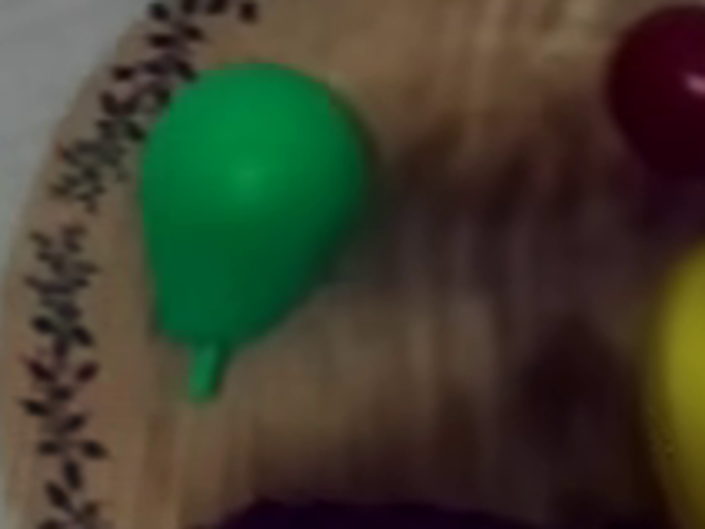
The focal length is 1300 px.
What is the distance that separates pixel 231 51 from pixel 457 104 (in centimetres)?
7.0

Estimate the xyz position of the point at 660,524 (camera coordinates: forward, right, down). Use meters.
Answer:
(0.348, 0.084, 0.073)

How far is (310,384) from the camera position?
14.44 inches

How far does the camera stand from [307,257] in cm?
33.7

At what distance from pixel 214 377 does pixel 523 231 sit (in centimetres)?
9.8

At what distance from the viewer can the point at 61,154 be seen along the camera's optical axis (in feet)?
1.254

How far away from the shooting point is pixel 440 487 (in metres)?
0.356

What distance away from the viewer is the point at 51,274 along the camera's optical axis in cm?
37.5

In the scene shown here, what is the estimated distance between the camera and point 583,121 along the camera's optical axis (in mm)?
374

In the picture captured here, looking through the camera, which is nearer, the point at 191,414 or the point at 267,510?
the point at 267,510

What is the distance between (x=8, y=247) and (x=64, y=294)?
28 millimetres

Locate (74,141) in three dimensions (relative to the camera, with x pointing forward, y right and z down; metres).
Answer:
(0.382, -0.084, -0.036)

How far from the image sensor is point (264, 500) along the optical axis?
1.105 ft

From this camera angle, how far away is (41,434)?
1.201 ft

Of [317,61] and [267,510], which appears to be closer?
[267,510]

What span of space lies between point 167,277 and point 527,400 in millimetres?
105
